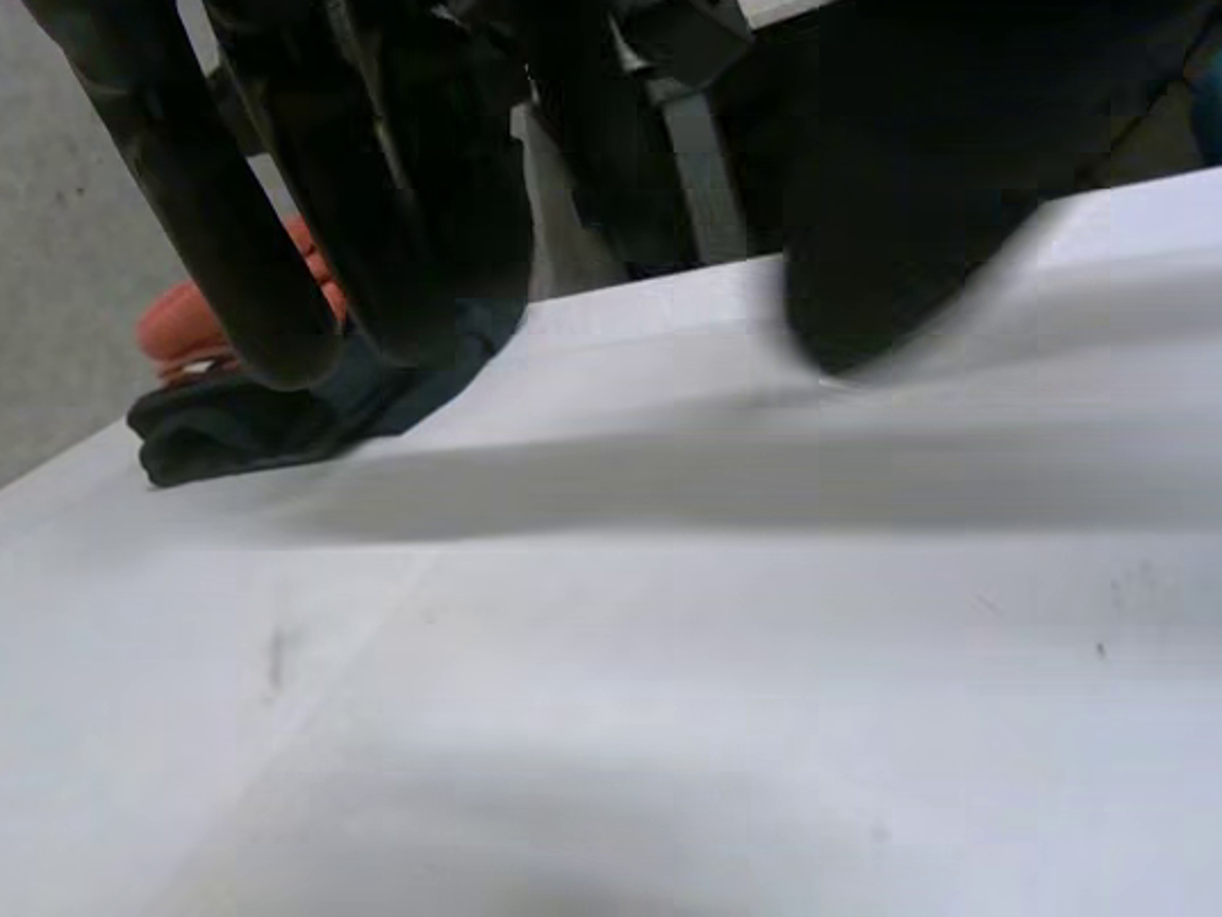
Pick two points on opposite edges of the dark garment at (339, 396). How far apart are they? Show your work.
True size ≈ 23.5 cm
Endpoints: (140, 455), (500, 349)
Size in the image = √((500 − 140)² + (455 − 349)²) = 375 px
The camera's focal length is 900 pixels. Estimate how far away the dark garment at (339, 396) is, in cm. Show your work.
Distance from the camera = focal length × true size / size in the image = 900 × 23.5 / 375 = 56.4 cm
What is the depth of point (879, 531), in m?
0.28
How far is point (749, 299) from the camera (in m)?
0.54
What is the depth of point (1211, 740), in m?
0.18
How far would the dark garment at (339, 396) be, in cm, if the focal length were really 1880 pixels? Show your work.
Distance from the camera = focal length × true size / size in the image = 1880 × 23.5 / 375 = 117.8 cm
